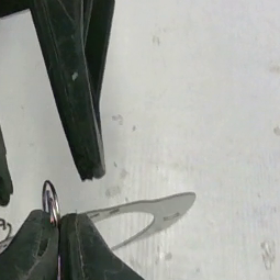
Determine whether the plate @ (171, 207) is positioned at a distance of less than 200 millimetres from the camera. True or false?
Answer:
false
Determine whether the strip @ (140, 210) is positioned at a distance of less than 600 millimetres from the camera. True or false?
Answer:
true
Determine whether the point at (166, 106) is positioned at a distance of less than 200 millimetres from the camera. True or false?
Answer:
false
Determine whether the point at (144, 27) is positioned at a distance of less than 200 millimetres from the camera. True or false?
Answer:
false
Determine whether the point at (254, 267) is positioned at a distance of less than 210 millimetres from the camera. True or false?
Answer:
false
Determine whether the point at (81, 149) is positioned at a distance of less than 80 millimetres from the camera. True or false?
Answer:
false
